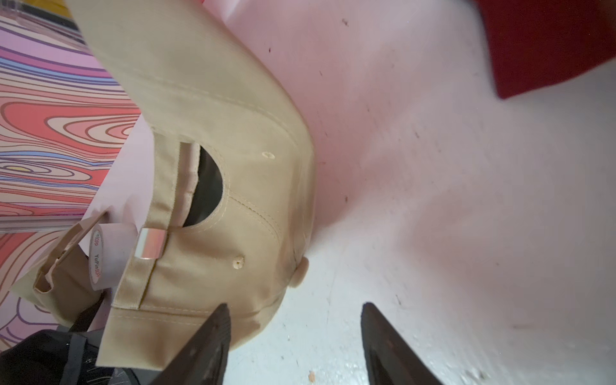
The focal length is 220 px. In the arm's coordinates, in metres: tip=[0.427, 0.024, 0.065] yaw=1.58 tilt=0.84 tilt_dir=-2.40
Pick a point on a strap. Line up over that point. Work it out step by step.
Strap: at (140, 266)
Where the gripper would land: (348, 287)
Offset right in the picture ≈ -0.138 m
Offset up in the picture ≈ 0.004 m
Picture right, in the arm's axes = (cos(yaw), sin(yaw)) = (cos(1.58), sin(1.58)) = (-0.009, 1.000)
Picture up, in the arm's axes = (-sin(yaw), cos(yaw)) = (-1.000, -0.009)
Move = offset right × picture right + offset up × picture up = -0.138 × (-0.009, 1.000) + 0.004 × (-1.000, -0.009) = (-0.003, -0.138) m
New position = tip + move = (0.427, 0.024) + (-0.003, -0.138) = (0.424, -0.114) m
Distance to move = √((-0.003)² + (-0.138)²) = 0.138 m
Lined up before the move (within 0.02 m)? 0.138 ≥ 0.02, so no
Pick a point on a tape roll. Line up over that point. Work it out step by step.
Tape roll: at (114, 237)
Where the gripper would land: (348, 287)
Offset right in the picture ≈ -0.379 m
Offset up in the picture ≈ 0.011 m
Picture right, in the arm's axes = (cos(yaw), sin(yaw)) = (cos(1.58), sin(1.58)) = (-0.009, 1.000)
Picture up, in the arm's axes = (-sin(yaw), cos(yaw)) = (-1.000, -0.009)
Move = offset right × picture right + offset up × picture up = -0.379 × (-0.009, 1.000) + 0.011 × (-1.000, -0.009) = (-0.008, -0.379) m
New position = tip + move = (0.427, 0.024) + (-0.008, -0.379) = (0.419, -0.355) m
Distance to move = √((-0.008)² + (-0.379)²) = 0.379 m
Lined up before the move (within 0.02 m)? 0.379 ≥ 0.02, so no
